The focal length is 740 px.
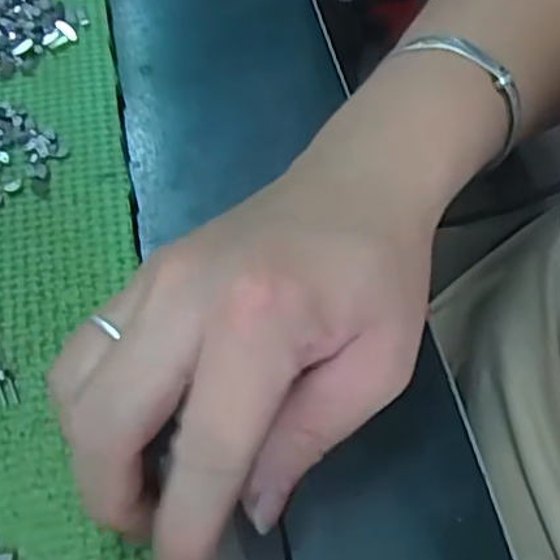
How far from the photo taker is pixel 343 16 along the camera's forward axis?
1.364 ft

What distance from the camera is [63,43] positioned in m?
0.304

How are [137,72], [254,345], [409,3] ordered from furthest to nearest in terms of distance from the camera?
[409,3]
[137,72]
[254,345]

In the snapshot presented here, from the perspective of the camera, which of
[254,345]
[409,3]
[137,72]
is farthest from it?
[409,3]

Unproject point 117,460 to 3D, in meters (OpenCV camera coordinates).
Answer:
(-0.038, 0.042, 0.177)

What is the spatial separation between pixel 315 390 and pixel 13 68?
0.636ft

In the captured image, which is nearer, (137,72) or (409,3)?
(137,72)

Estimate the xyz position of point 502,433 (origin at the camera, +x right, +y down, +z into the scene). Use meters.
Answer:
(0.074, 0.051, 0.245)

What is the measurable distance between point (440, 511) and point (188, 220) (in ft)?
0.432

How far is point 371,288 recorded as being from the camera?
189mm

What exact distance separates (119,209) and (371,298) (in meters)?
0.114

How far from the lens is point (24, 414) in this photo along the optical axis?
228mm

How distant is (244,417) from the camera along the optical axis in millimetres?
173

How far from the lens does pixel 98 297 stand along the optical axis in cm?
24.6

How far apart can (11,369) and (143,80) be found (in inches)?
5.36

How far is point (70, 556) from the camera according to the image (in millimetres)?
207

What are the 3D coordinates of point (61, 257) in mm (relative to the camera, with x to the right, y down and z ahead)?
(-75, -8, 255)

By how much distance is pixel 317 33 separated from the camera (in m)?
0.315

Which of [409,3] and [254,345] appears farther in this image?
[409,3]

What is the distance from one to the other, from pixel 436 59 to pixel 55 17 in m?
0.167

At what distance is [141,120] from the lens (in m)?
0.296

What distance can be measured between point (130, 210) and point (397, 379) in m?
0.119
